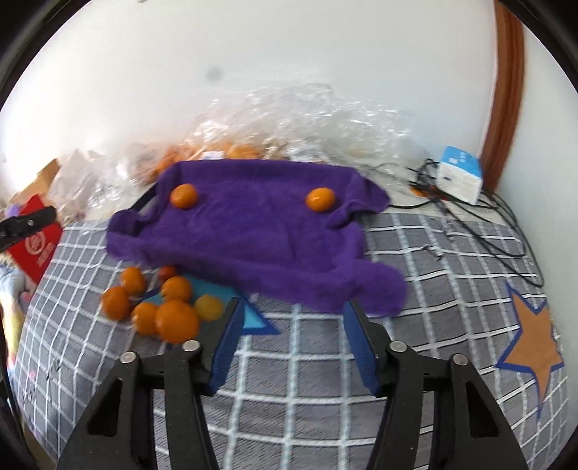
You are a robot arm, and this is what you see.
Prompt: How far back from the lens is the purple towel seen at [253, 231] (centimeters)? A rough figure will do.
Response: 27 cm

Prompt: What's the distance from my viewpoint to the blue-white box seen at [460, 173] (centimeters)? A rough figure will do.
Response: 29 cm

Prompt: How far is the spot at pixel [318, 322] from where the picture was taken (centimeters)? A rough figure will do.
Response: 19 cm

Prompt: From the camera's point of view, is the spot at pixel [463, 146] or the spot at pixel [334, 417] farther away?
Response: The spot at pixel [463, 146]

